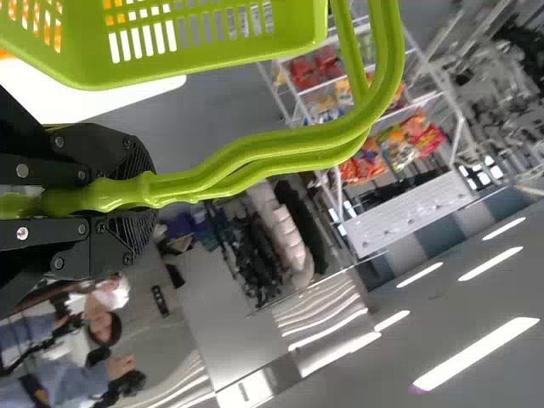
The camera's distance to point 514,292 comes out to 4.01 m.
The camera's distance to point 505,297 comes out to 4.02 m.
The camera's distance to point 260,344 comes out to 4.84 m.
